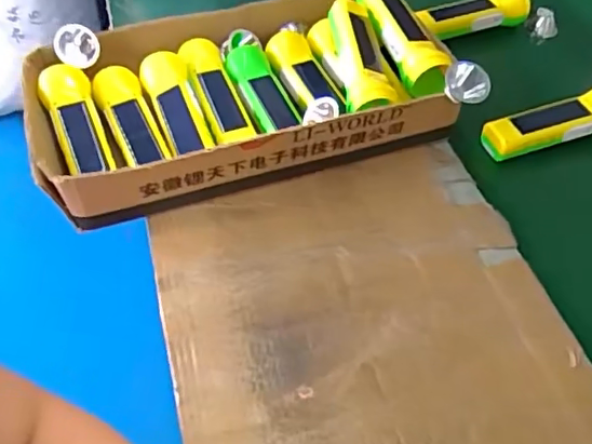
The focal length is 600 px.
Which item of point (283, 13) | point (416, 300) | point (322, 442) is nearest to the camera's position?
point (322, 442)

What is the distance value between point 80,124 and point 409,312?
36.7 centimetres

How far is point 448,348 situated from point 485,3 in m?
0.50

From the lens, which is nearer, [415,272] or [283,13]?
[415,272]

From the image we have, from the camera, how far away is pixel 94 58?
2.053 feet

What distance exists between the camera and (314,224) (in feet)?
1.93

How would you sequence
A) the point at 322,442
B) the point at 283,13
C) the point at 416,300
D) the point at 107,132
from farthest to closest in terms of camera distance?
the point at 283,13, the point at 107,132, the point at 416,300, the point at 322,442

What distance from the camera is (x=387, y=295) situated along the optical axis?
1.756 feet

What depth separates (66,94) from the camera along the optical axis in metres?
0.59

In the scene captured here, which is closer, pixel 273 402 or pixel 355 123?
pixel 273 402

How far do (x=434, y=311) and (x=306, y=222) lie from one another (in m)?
0.15

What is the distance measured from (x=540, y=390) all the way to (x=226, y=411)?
25.1 centimetres

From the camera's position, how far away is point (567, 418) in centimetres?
47.6

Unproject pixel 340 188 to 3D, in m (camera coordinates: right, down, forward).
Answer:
(0.046, -0.035, 0.622)

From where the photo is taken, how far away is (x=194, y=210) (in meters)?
0.58

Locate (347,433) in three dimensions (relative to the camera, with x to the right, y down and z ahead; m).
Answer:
(0.038, 0.161, 0.460)

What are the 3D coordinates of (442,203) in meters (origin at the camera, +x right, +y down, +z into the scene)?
(0.147, -0.019, 0.608)

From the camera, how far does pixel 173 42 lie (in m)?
0.66

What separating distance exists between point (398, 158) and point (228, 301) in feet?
0.81

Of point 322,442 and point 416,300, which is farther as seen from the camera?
point 416,300

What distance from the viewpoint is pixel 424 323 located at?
51.8 cm

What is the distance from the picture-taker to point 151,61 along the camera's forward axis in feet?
2.06

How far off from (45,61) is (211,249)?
0.879ft
